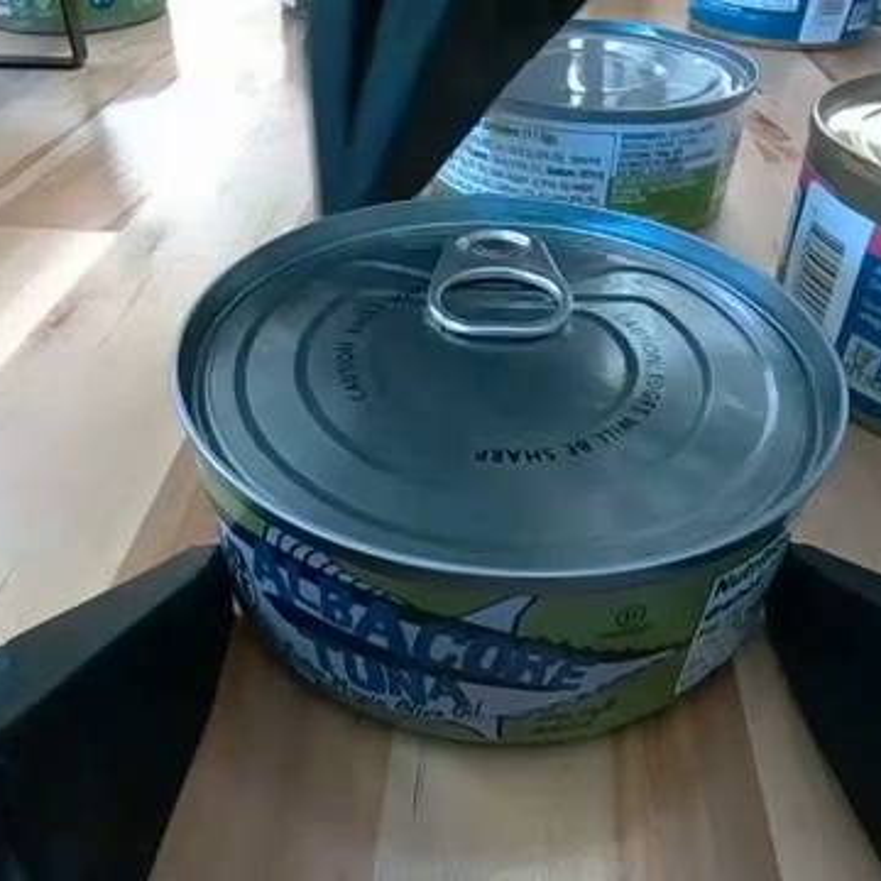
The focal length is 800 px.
A grasp on the green-label tuna tin at (510, 400) requires a jaw opening of about 0.067 meters.
The camera sees the lid at (613, 69) at a depth of 0.201 meters.
The camera sees the green-label tuna tin at (510, 400) at a depth of 0.096 meters.
